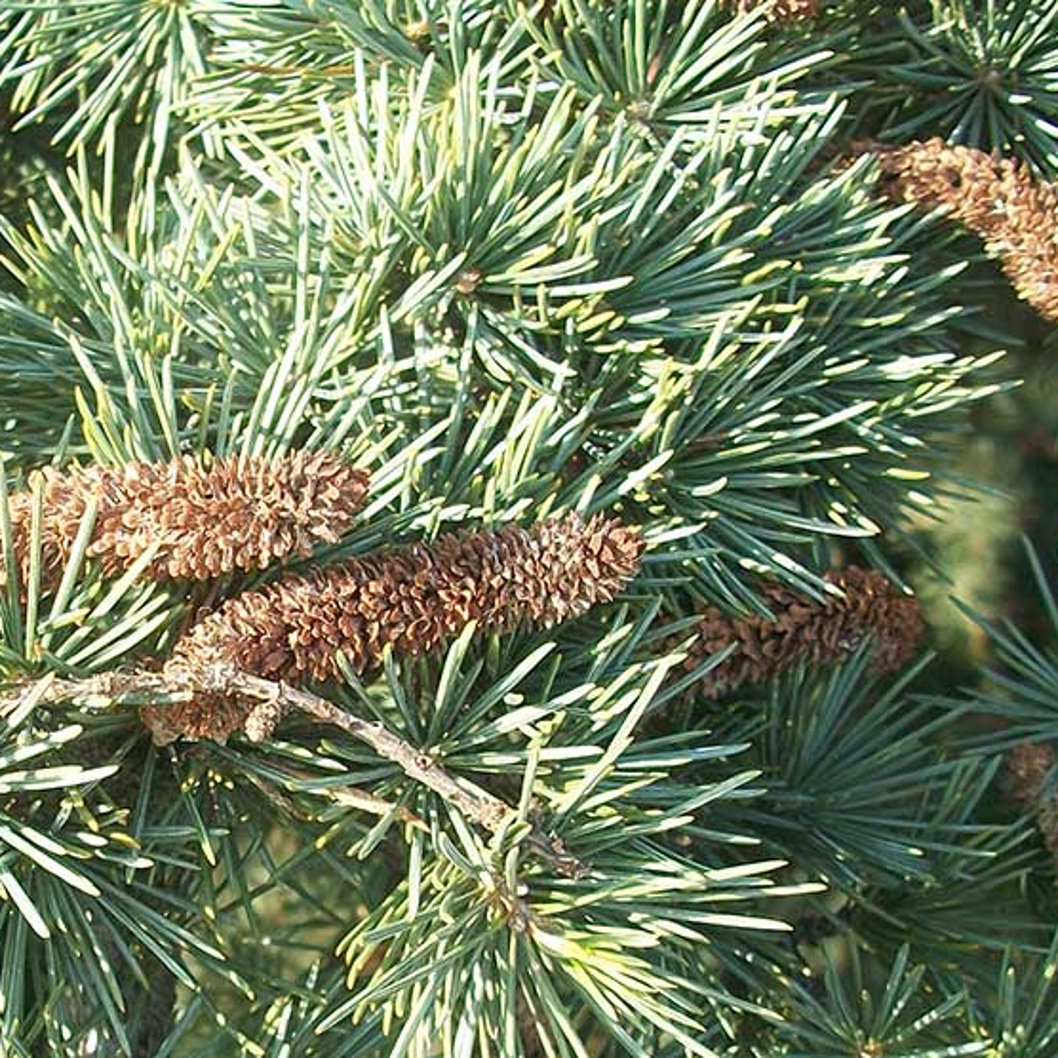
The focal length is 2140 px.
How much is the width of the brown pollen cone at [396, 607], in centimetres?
1.0 cm

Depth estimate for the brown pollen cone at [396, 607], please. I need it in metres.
0.200 m

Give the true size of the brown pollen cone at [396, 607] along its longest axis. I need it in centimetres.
4.9 cm

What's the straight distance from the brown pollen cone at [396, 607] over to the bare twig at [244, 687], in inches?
0.7 in

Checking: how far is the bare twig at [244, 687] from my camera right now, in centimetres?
19.0 cm

